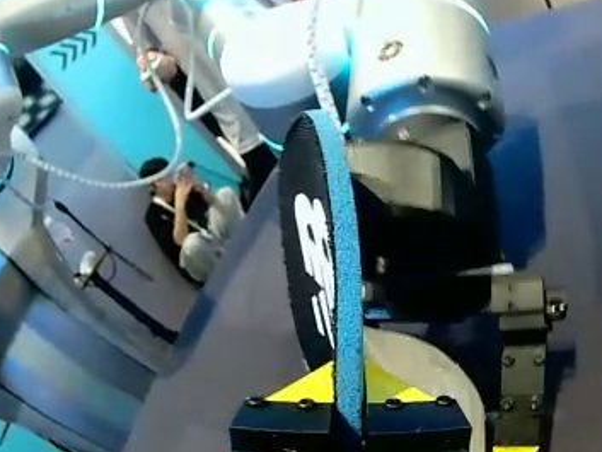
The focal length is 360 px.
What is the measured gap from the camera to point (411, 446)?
6.9 centimetres

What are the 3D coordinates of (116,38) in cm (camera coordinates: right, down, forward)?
(-143.3, -138.5, 217.9)

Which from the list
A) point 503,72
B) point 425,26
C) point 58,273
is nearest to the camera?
point 425,26

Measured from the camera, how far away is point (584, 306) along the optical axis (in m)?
0.161

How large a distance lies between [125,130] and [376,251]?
2515 millimetres

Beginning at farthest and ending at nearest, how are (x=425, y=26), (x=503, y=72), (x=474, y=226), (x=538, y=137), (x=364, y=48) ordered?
(x=503, y=72), (x=538, y=137), (x=364, y=48), (x=425, y=26), (x=474, y=226)

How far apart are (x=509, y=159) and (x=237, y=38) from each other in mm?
264

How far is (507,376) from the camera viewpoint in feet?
0.405

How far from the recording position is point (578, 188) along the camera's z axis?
214 millimetres

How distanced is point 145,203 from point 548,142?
7.771ft

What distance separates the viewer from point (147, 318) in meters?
1.224

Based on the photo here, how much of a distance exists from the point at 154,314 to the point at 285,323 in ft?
6.893

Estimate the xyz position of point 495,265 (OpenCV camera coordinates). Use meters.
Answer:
(0.083, 0.017, 0.138)

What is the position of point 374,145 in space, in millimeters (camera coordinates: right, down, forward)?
(25, -28, 120)

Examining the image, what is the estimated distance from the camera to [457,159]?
14.3cm

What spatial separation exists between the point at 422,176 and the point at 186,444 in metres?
0.354

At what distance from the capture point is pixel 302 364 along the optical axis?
0.292 meters

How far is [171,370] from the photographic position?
1.412 ft

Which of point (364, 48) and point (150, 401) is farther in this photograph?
point (150, 401)

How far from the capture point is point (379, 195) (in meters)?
0.114

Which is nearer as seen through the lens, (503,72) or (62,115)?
(503,72)

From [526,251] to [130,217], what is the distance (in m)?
2.340

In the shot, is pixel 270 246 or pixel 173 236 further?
pixel 173 236
